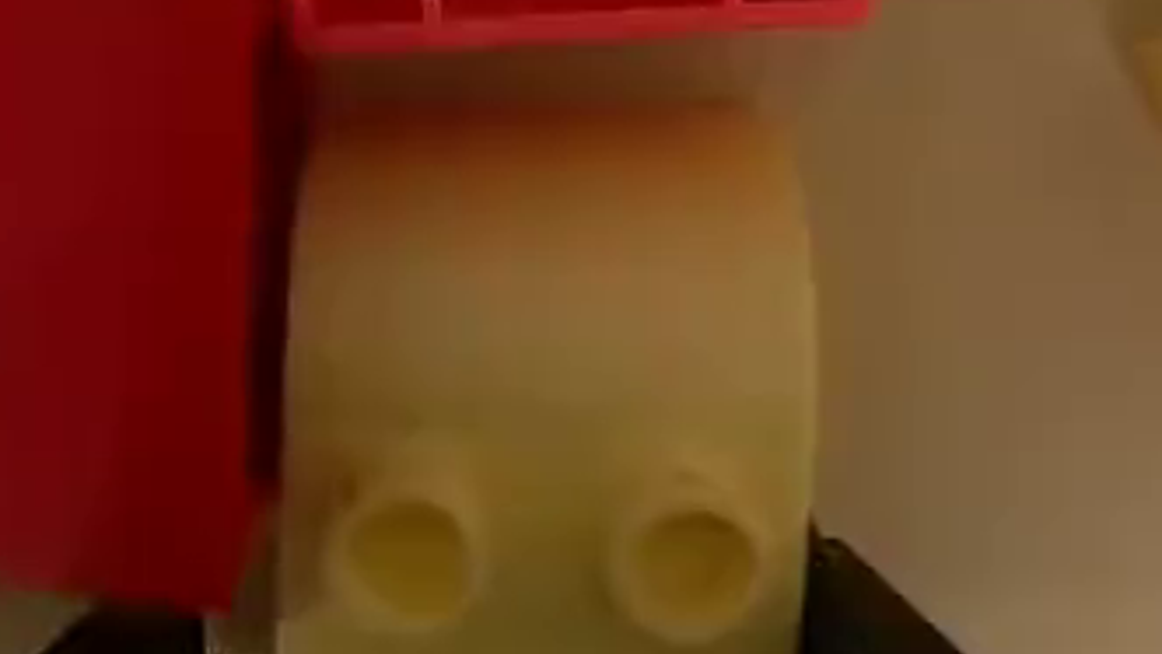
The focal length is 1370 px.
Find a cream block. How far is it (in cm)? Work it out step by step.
Location: (544, 396)
Endpoints: (281, 490), (805, 512)
Size in the image = √((805 − 281)² + (512 − 490)²) = 524 px
Real size ≈ 3.0 cm
Distance from the camera = focal length × real size ÷ size in the image = 1370 × 3.0 ÷ 524 = 7.8 cm
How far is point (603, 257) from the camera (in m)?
0.080
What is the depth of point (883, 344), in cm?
10.1
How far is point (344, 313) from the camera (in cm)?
7.8
